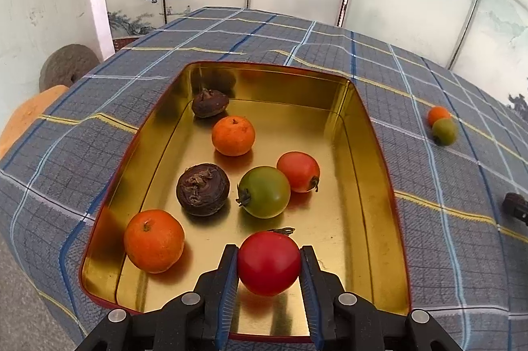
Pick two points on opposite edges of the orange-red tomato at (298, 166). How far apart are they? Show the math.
True size ≈ 3.1 cm
Opposite edges: (298, 151), (298, 193)
Apparent size = 193 - 151 = 42 px
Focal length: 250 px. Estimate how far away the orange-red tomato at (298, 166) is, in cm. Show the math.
Depth = focal length * true size / apparent size = 250 * 3.1 / 42 = 18.5 cm
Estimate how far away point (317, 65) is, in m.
0.345
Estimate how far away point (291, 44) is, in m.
0.399
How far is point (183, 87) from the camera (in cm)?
22.6
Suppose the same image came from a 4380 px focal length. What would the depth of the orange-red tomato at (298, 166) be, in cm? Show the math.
Depth = focal length * true size / apparent size = 4380 * 3.1 / 42 = 323.3 cm
